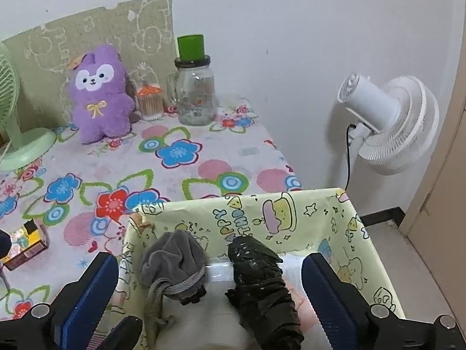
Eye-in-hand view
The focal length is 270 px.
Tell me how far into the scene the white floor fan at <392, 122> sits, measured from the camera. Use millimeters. about 541 millimeters
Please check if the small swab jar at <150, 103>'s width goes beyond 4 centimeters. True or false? true
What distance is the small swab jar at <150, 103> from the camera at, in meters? about 0.572 meters
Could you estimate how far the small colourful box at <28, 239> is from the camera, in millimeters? about 301 millimeters
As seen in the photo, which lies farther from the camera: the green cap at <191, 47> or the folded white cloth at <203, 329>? the green cap
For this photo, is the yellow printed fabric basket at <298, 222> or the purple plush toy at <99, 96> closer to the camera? the yellow printed fabric basket
